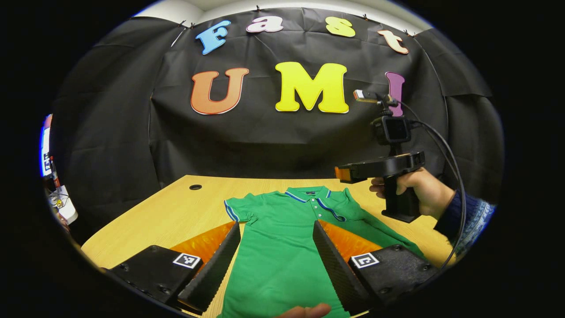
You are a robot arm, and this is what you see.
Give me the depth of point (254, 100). about 50.6 centimeters
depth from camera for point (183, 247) about 6.8 centimeters
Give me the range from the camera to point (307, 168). about 58.6 centimeters
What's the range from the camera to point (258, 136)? about 55.3 centimeters
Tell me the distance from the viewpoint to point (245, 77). about 47.7 centimeters
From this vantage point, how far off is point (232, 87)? about 48.5 centimeters
